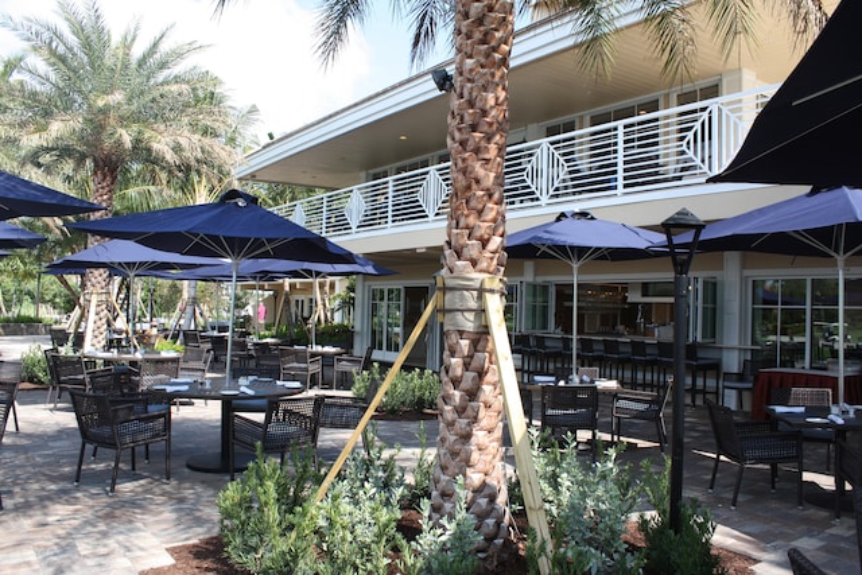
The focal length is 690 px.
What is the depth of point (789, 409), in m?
6.734
